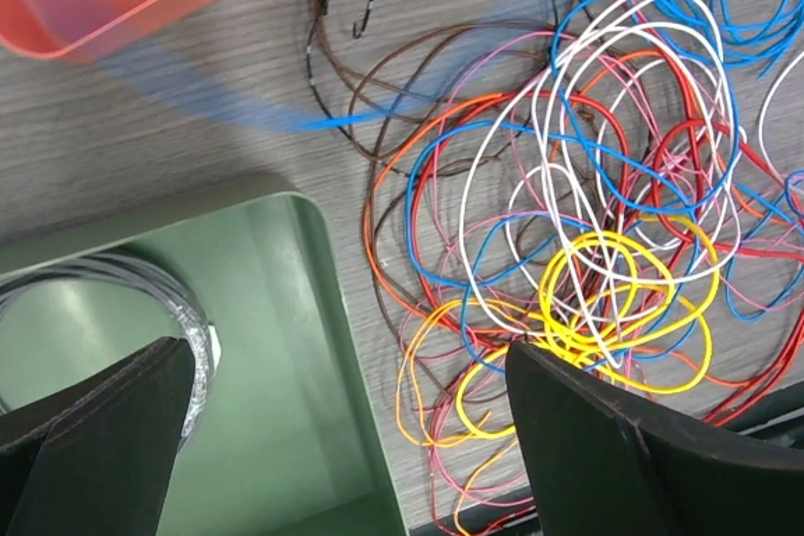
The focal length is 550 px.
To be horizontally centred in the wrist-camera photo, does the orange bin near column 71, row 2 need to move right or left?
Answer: Right.
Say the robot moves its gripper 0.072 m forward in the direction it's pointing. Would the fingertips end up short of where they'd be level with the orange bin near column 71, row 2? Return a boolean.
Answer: True
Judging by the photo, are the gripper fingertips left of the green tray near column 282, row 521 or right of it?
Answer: Right.
